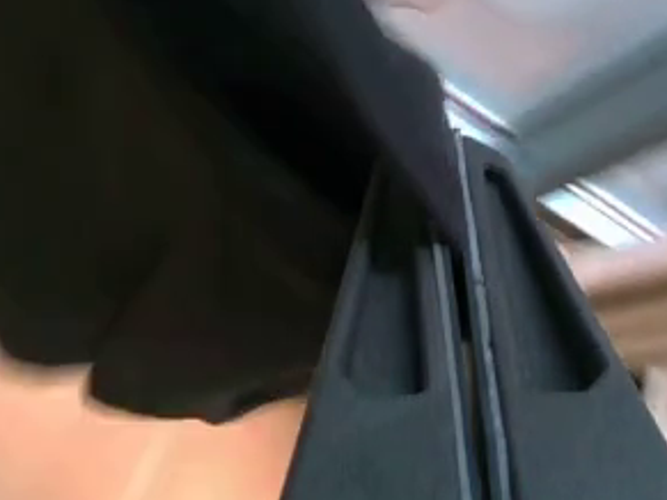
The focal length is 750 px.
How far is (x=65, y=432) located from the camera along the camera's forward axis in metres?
1.044

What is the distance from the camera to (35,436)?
1.034 meters

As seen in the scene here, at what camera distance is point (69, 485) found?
1.041 m

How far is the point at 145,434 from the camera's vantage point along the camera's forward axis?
107.4 cm

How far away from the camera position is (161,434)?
1081mm

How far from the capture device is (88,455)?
1050 mm
